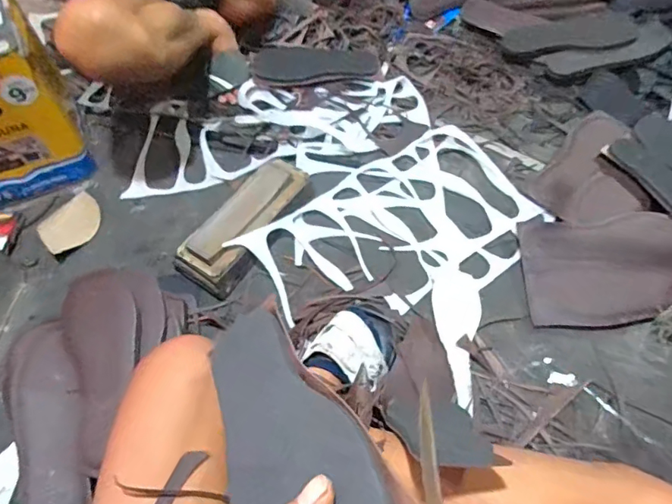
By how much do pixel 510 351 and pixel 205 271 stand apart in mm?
442

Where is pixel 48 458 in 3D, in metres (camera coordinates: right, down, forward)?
(-0.327, 0.234, 0.554)

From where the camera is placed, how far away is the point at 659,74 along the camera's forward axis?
0.93 metres

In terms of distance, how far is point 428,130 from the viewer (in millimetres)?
905

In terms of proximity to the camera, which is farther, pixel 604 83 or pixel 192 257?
pixel 604 83

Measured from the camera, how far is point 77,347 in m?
0.60

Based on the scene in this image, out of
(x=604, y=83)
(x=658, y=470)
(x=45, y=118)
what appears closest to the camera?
(x=658, y=470)

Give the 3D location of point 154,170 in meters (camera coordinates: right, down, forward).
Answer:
(-0.328, -0.147, 0.879)

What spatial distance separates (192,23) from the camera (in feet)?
2.71

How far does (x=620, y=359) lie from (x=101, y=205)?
2.757ft

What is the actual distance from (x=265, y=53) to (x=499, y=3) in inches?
20.34

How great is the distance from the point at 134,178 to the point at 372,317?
1.661 ft

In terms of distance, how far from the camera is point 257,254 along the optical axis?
735mm

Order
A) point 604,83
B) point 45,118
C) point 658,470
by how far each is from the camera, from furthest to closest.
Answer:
1. point 604,83
2. point 45,118
3. point 658,470

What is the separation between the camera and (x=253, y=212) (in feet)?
2.48

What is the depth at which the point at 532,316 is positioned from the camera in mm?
696

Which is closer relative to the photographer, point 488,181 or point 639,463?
point 639,463

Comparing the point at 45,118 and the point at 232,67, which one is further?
the point at 232,67

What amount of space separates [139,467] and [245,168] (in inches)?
22.76

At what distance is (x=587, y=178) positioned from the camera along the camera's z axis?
0.80 m

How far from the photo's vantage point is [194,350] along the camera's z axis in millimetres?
438

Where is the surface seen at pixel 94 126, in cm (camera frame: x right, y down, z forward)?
(-47.6, -24.8, 95.9)

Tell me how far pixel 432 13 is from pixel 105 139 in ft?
2.46
